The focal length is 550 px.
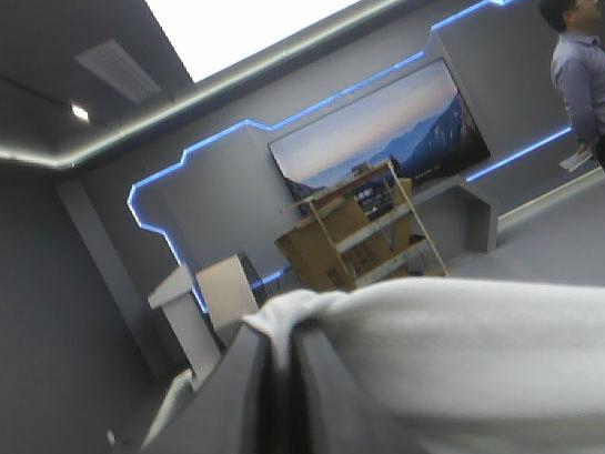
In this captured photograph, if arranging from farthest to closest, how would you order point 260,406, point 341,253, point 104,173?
point 104,173, point 341,253, point 260,406

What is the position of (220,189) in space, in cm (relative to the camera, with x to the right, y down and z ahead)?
(-80.1, -36.9, 530.7)

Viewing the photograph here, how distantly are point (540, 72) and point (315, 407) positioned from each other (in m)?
6.061

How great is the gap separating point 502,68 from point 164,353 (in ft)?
14.210

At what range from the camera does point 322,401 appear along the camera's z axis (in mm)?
84

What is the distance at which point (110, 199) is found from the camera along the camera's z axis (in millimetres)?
5469

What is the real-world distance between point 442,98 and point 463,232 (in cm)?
136.8

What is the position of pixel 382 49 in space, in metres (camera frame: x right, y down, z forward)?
(0.817, -1.825, 5.641)

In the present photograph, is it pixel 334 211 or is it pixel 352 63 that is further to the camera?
pixel 352 63

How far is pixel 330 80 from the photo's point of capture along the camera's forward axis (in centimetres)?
561.8

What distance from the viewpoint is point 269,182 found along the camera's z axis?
5.312m

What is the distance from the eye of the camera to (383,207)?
4.479 metres

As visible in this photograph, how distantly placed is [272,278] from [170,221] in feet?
3.750

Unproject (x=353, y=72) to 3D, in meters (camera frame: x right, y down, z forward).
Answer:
(0.521, -1.583, 5.614)

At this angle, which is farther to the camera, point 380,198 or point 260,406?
point 380,198

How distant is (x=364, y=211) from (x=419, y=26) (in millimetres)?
2430

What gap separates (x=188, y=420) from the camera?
7.8 cm

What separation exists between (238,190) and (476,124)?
2396 millimetres

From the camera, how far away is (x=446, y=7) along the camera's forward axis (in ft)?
18.679

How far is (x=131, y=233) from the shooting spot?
539.4 cm

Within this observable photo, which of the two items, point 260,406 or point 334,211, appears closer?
point 260,406

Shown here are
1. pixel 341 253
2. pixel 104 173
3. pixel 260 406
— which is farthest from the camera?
pixel 104 173

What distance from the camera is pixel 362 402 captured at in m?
0.084
